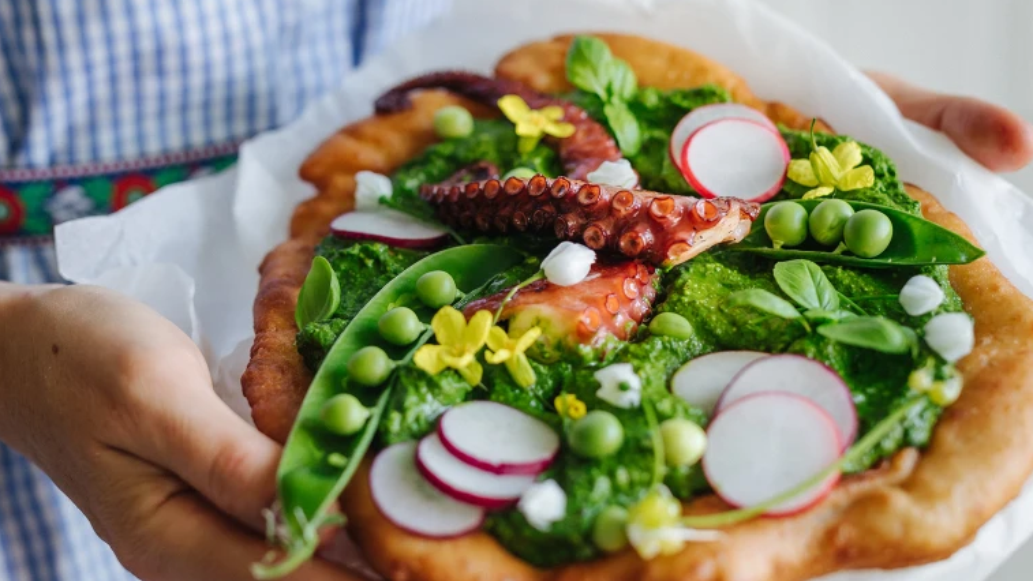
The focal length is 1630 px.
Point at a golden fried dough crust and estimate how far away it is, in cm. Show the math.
Position in the image: (752, 550)
Edges: (255, 325), (1025, 476)
Span in the image = sqrt((1025 - 255)**2 + (476 - 325)**2) = 785 px
Physical span ~ 23.5 cm
Depth = focal length * physical span / span in the image = 1630 * 23.5 / 785 = 48.8 cm
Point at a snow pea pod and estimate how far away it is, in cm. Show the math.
Position in the image: (344, 453)
Edges: (253, 570), (456, 247)
Span in the image = sqrt((456 - 253)**2 + (570 - 247)**2) = 381 px
Physical span ~ 11.5 cm
Depth = focal length * physical span / span in the image = 1630 * 11.5 / 381 = 49.2 cm
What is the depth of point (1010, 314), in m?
0.526
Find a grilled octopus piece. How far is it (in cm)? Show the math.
Position in the image: (597, 214)
Edges: (420, 194), (745, 229)
Span in the image = sqrt((745 - 420)**2 + (229 - 194)**2) = 327 px
Physical span ~ 10.9 cm
Depth = focal length * physical span / span in the image = 1630 * 10.9 / 327 = 54.3 cm
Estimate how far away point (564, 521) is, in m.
0.475
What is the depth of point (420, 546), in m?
0.469
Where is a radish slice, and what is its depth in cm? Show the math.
Position in the image: (770, 450)
Edges: (702, 461), (838, 442)
Span in the image = sqrt((838 - 702)**2 + (461 - 442)**2) = 137 px
Physical span ~ 4.0 cm
Depth = focal length * physical span / span in the image = 1630 * 4.0 / 137 = 47.6 cm
